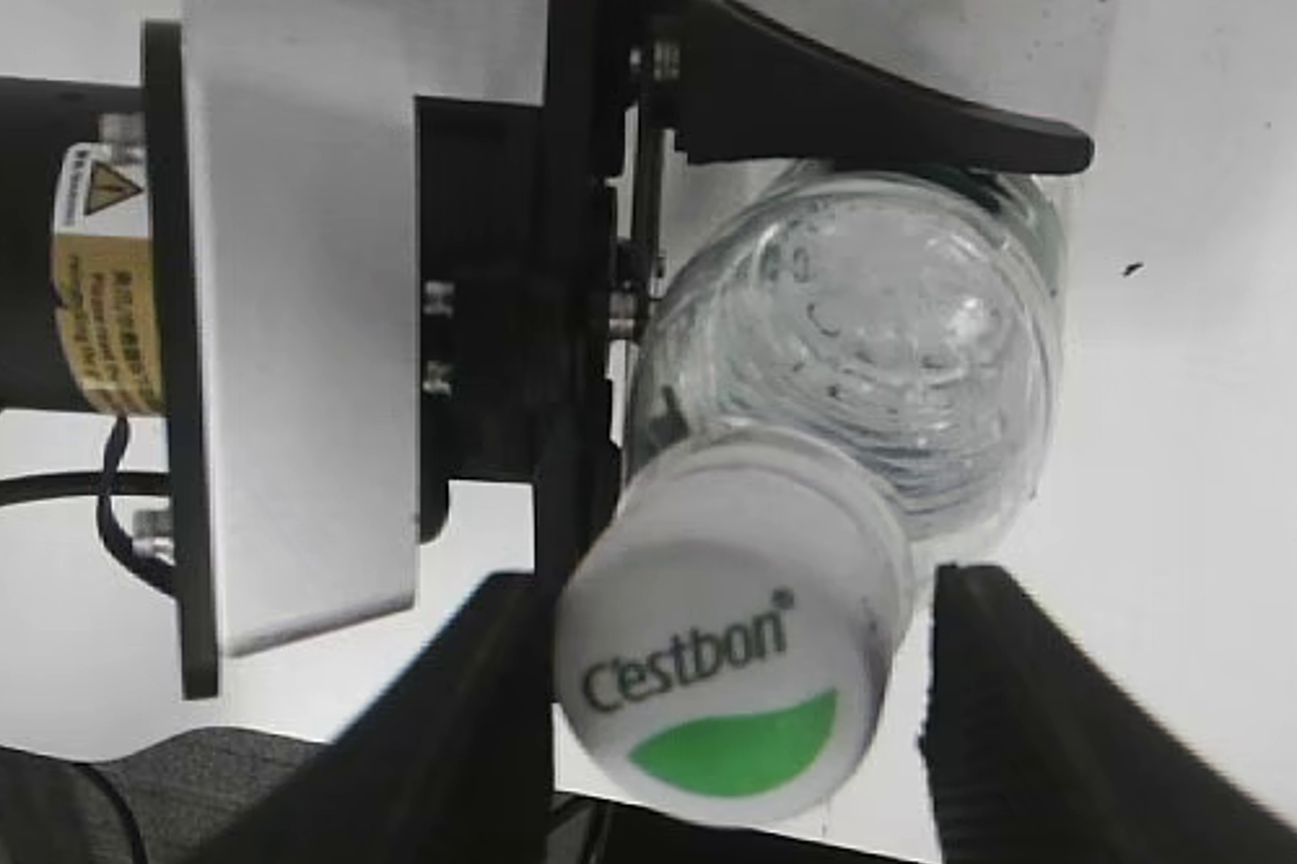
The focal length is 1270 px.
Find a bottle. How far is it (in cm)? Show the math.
Position in the image: (846, 380)
Edges: (629, 427), (993, 543)
Apparent size = √((993 − 629)² + (543 − 427)²) = 382 px
Actual size ≈ 5.5 cm
Depth = focal length × actual size / apparent size = 1270 × 5.5 / 382 = 18.3 cm
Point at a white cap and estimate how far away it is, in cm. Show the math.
Position in the image: (732, 624)
Edges: (672, 814), (788, 432)
Apparent size = √((788 − 672)² + (814 − 432)²) = 399 px
Actual size ≈ 3.8 cm
Depth = focal length × actual size / apparent size = 1270 × 3.8 / 399 = 12.1 cm
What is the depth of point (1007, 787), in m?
0.09
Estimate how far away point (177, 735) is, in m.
0.38
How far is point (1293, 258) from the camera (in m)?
0.26
